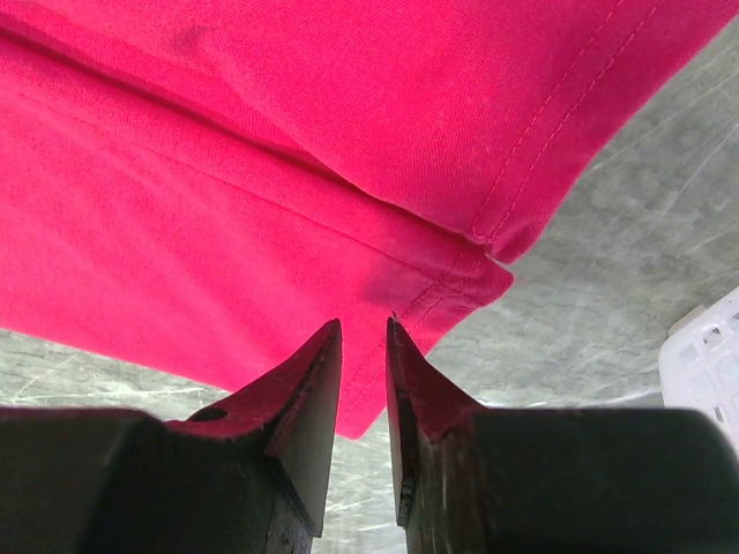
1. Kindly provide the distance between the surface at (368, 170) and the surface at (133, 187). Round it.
Approximately 7 cm.
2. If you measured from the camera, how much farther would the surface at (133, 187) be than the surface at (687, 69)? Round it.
Roughly 2 cm.
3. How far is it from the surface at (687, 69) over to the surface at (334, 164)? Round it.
Around 10 cm.
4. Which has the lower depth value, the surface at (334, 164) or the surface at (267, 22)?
The surface at (267, 22) is closest.
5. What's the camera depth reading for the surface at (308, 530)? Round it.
The surface at (308, 530) sits about 10 cm away.
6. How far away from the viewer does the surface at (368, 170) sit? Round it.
Close to 13 cm.
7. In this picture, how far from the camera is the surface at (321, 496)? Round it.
It's 12 cm away.
